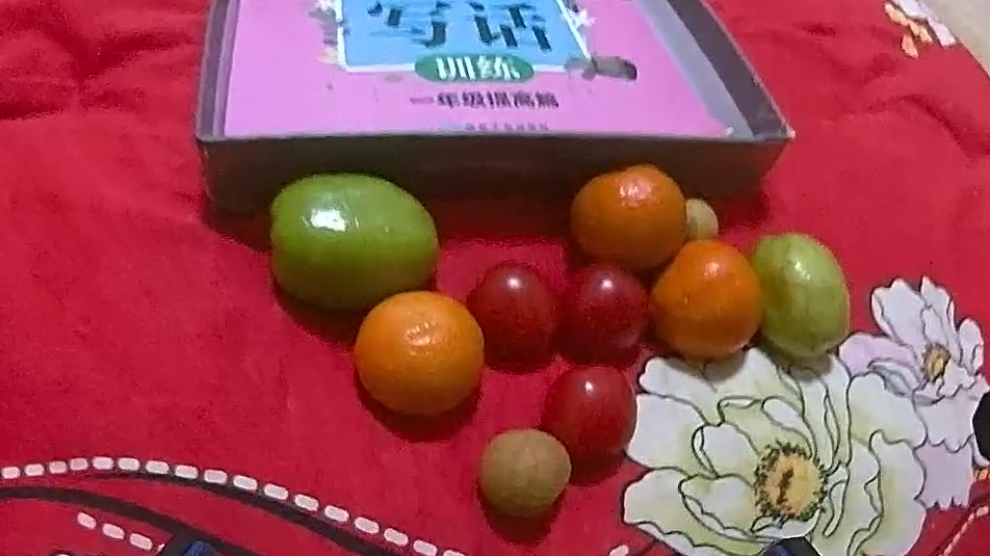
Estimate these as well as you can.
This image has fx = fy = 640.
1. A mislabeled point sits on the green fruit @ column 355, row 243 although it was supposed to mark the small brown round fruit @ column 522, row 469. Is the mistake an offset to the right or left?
Left.
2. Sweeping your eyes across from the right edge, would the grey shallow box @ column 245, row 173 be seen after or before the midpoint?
After.
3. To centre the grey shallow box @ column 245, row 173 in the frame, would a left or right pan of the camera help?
Left.
